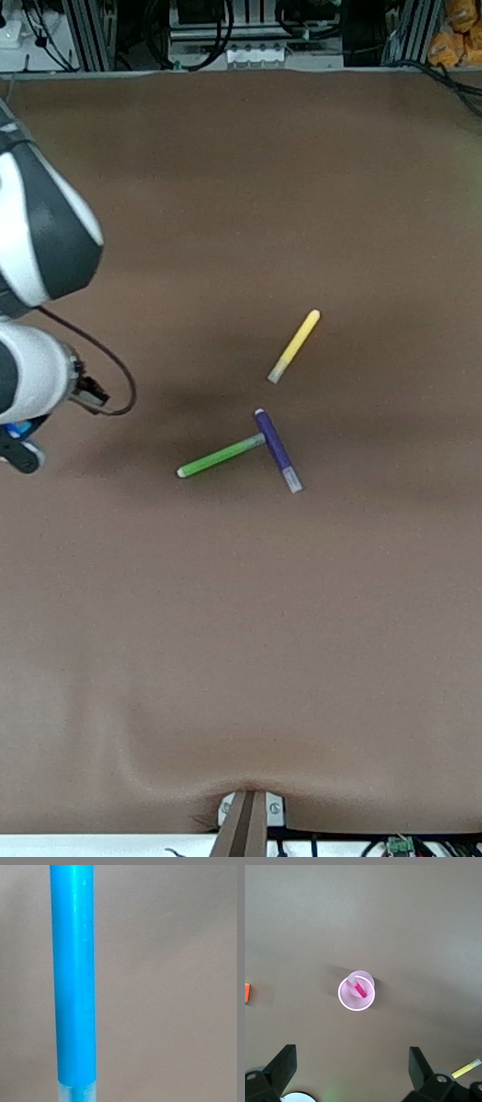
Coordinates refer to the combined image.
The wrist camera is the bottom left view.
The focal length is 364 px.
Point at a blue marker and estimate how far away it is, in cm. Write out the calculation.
Location: (74, 985)
Endpoints: (55, 988), (96, 987)
Size in pixels = √((96 − 55)² + (988 − 987)²) = 41 px
Physical size ≈ 1.5 cm
Depth = focal length × physical size / size in pixels = 364 × 1.5 / 41 = 13.3 cm
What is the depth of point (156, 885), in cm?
30.0
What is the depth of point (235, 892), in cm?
32.3
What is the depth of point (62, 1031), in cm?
13.2
